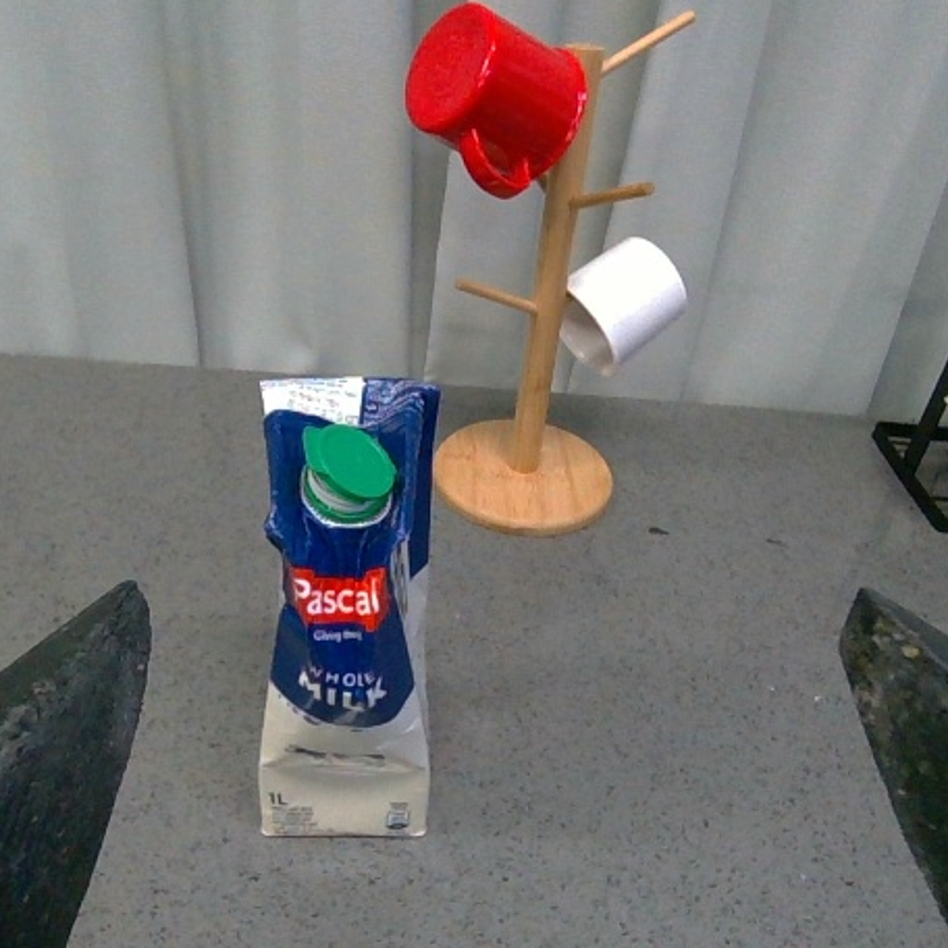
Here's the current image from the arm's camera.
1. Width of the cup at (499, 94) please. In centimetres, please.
9.4
